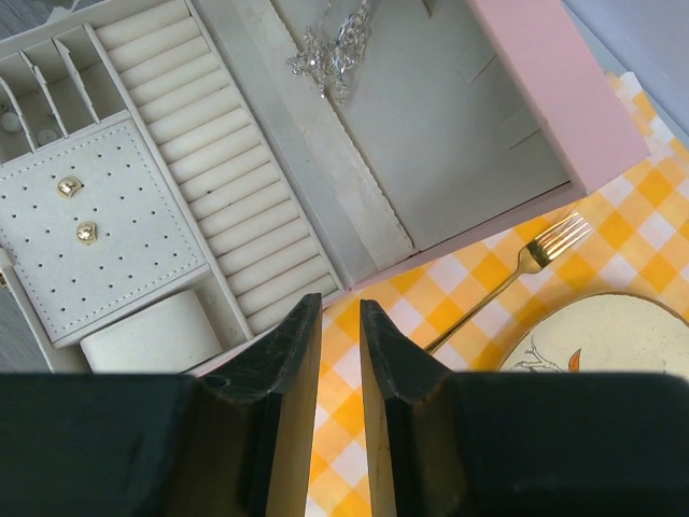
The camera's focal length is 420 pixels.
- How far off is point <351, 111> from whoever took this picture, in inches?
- 9.2 in
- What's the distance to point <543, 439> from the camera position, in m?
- 0.031 m
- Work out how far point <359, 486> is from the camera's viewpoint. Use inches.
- 12.4 in
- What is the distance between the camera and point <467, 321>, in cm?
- 33.4 cm
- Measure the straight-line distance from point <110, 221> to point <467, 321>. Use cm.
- 26.2 cm
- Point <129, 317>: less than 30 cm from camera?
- yes
